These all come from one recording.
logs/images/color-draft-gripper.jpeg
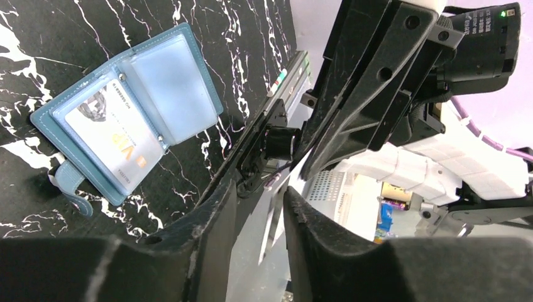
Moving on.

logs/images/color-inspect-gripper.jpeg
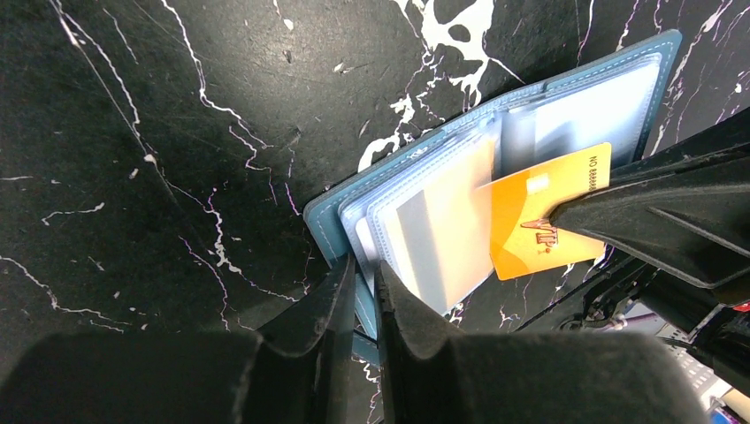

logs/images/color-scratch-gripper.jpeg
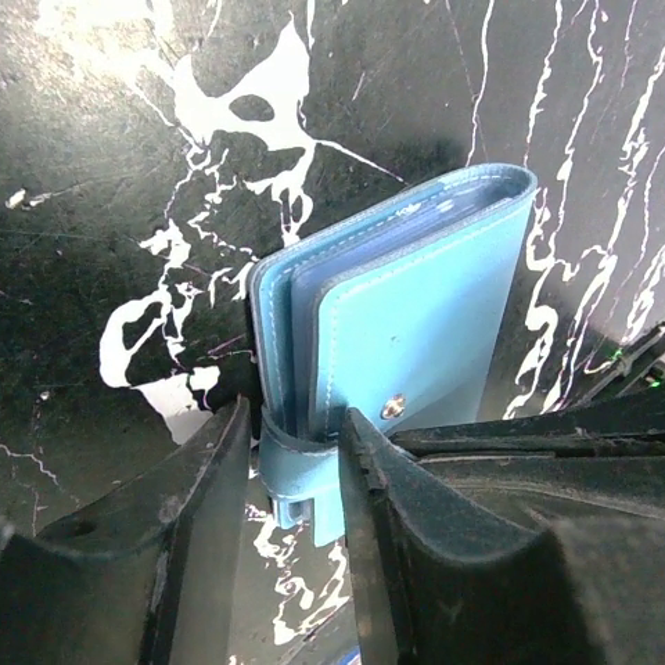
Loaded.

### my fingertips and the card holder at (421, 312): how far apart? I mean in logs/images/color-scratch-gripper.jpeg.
Measured at the fingertips, my distance to the card holder at (421, 312) is 4.0 centimeters.

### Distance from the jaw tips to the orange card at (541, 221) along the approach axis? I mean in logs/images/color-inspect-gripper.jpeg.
The forward distance from the fingertips along the gripper's pointing direction to the orange card at (541, 221) is 2.7 centimeters.

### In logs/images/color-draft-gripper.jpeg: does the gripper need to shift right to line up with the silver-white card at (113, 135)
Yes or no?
no

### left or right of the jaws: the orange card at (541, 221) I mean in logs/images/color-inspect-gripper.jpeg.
Relative to my fingers, the orange card at (541, 221) is on my right.

